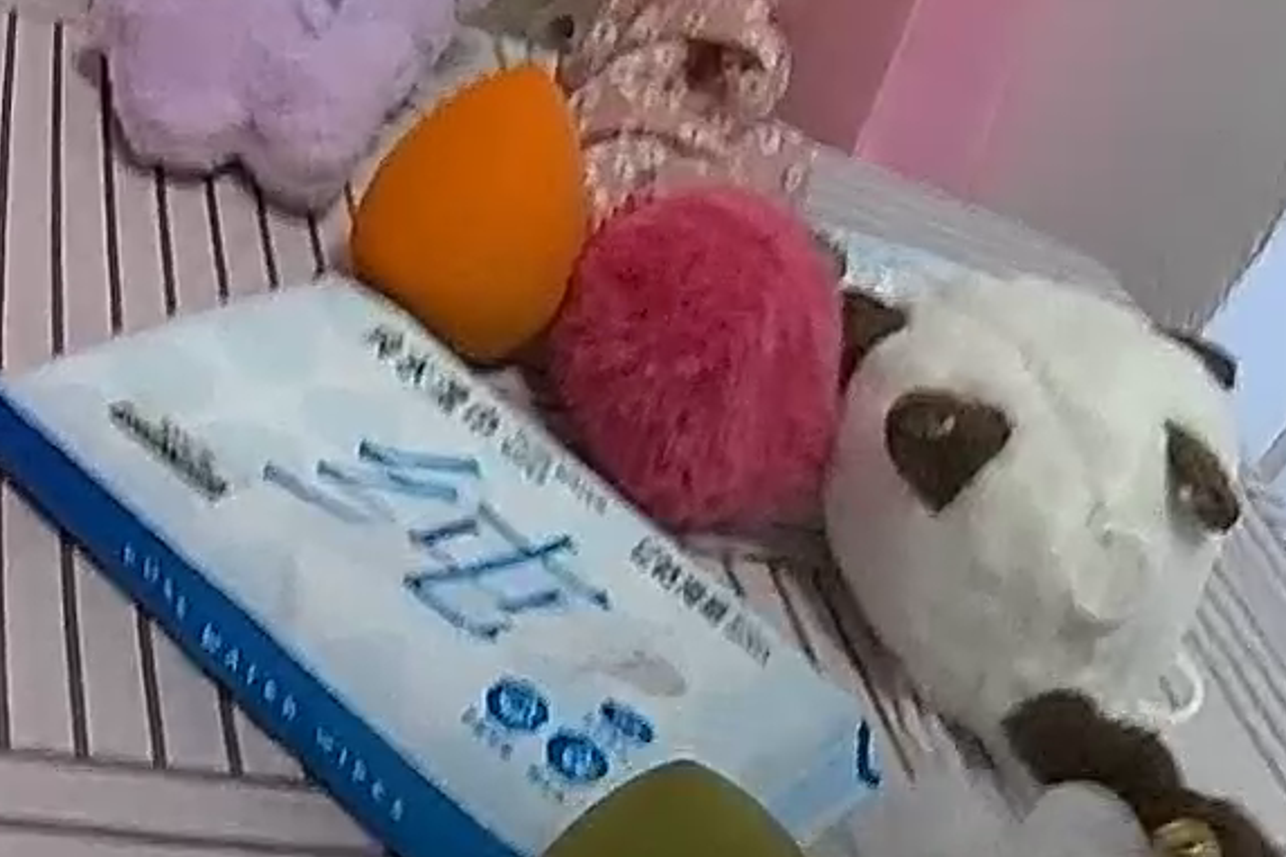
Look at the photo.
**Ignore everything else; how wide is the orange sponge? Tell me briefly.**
I'd say 1.4 inches.

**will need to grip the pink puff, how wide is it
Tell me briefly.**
Maybe 2.0 inches.

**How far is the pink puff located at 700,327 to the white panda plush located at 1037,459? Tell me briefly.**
Best guess: 2.3 inches.

